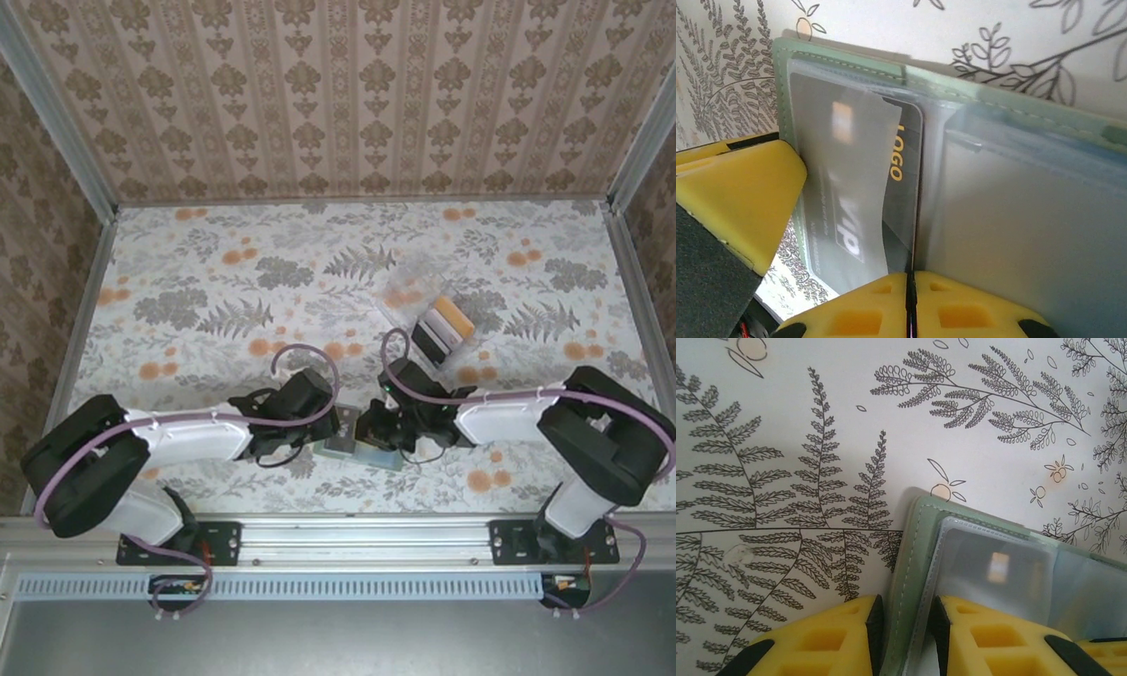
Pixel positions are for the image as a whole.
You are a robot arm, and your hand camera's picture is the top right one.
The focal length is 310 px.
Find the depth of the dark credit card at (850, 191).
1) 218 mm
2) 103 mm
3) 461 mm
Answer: 2
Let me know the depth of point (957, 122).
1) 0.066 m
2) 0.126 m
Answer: 1
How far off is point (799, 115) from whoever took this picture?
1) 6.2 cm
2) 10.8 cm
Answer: 2
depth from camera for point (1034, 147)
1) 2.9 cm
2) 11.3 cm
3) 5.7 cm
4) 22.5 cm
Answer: 3
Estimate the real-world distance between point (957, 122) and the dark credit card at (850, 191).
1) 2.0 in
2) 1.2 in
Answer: 1
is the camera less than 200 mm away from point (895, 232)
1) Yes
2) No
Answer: 1
